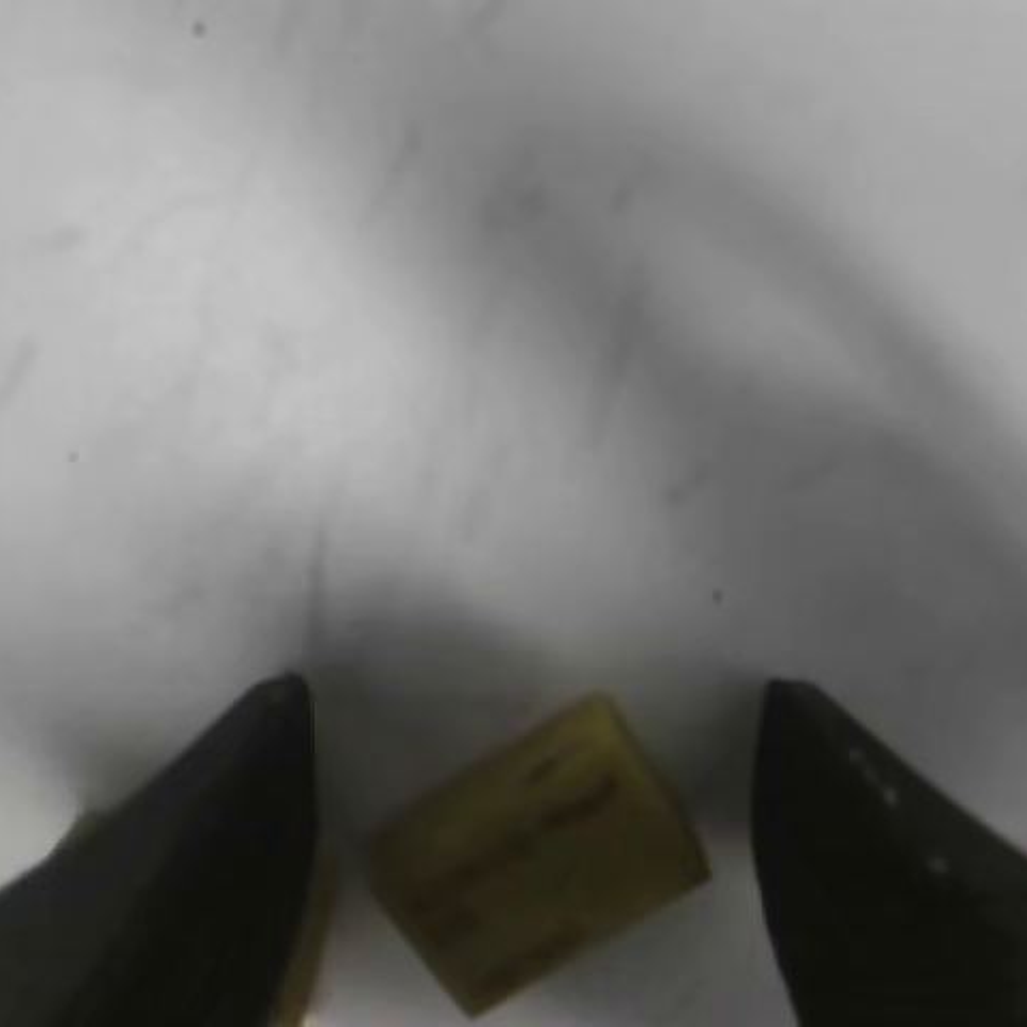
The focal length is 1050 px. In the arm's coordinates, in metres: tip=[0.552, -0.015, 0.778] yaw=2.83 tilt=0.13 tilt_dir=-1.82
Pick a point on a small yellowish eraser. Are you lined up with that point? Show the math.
Small yellowish eraser: at (538, 878)
Spot straight below the gripper: (531, 787)
Offset right in the picture ~ 0.000 m
Offset up in the picture ~ -0.007 m
Picture right, in the arm's axes = (cos(yaw), sin(yaw)) = (cos(2.83), sin(2.83)) = (-0.952, 0.307)
Picture up, in the arm's axes = (-sin(yaw), cos(yaw)) = (-0.307, -0.952)
Move = offset right * picture right + offset up * picture up = 0.000 * (-0.952, 0.307) + (-0.007) * (-0.307, -0.952) = (0.002, 0.007) m
New position = tip + move = (0.552, -0.015) + (0.002, 0.007) = (0.554, -0.008) m
Length of the move = sqrt(0.002**2 + 0.007**2) = 0.007 m
Lined up (within 0.02 m)? 0.007 < 0.02, so yes
